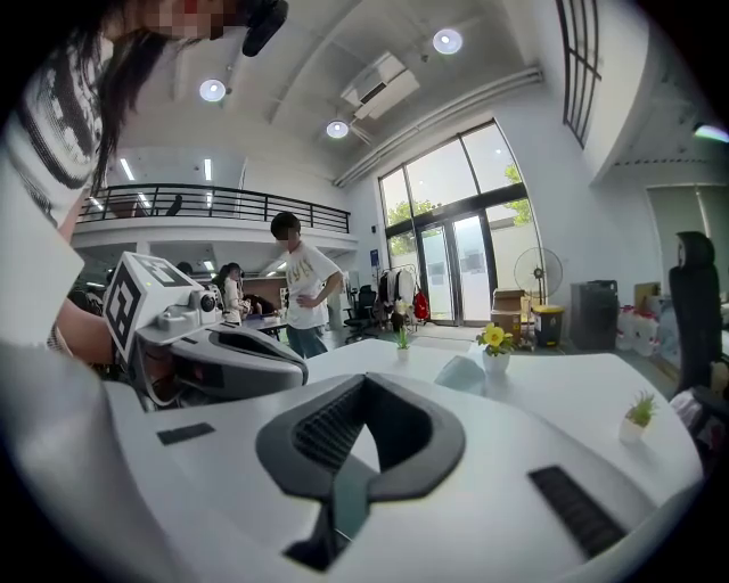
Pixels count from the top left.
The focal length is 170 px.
70 cm: is the small pot located at <493, 337> farther than that from the camera?
Answer: No
distance from camera to the pouch located at <461, 374>? [centimetres]
Answer: 40 cm
Find the real distance, not the image one, between the pouch located at <461, 374> and the small pot located at <493, 337>. [centimetres]
Answer: 14 cm
Of the surface at <506, 292> and the surface at <303, 375>, which has the smaller depth?
Answer: The surface at <303, 375>
